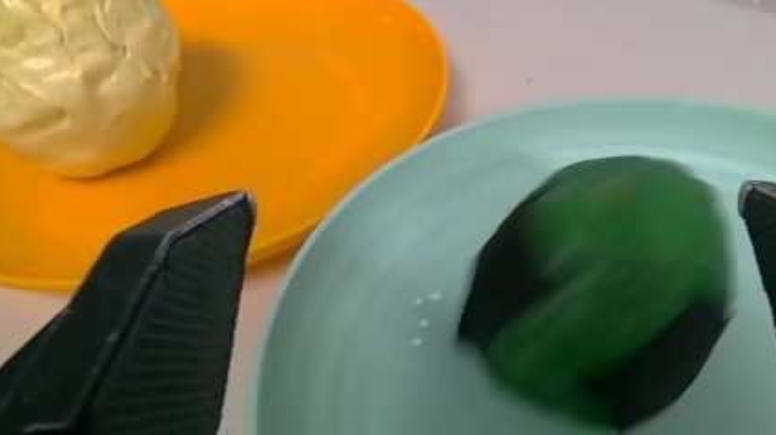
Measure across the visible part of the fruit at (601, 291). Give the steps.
Real span ≈ 6.0 cm
Endpoints: (537, 404), (675, 163)
Span in pixels = √((675 - 537)² + (404 - 163)²) = 278 px
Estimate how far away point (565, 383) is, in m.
0.145
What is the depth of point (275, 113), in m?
0.266
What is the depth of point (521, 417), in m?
0.159
